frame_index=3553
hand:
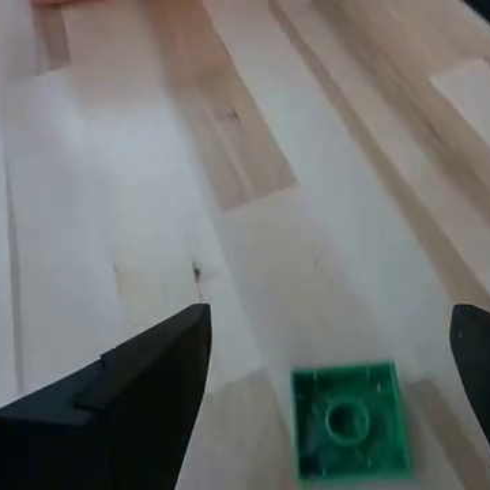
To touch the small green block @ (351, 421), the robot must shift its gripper 0.007m right, 0.038m down and 0.010m forward.
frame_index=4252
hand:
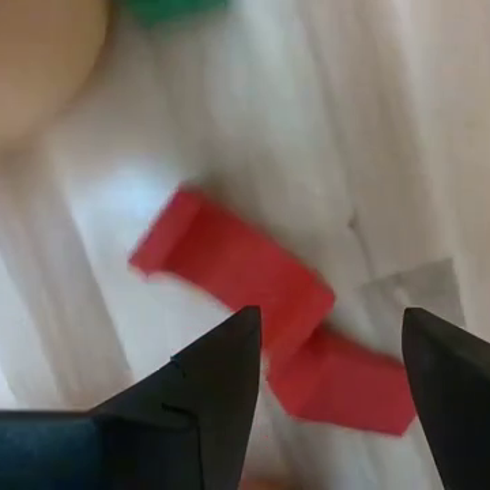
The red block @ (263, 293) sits 0.051m from the gripper's fingertips.
